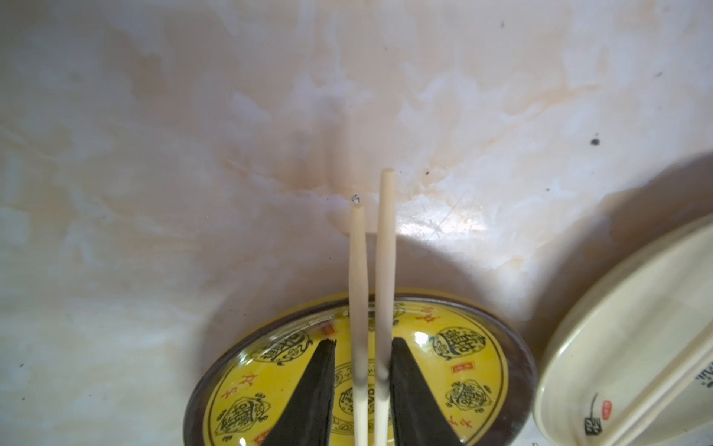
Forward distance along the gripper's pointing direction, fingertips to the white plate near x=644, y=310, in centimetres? About 2.6 centimetres, forward only.
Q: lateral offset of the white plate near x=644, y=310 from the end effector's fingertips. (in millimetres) It comes to 140 millimetres to the right.
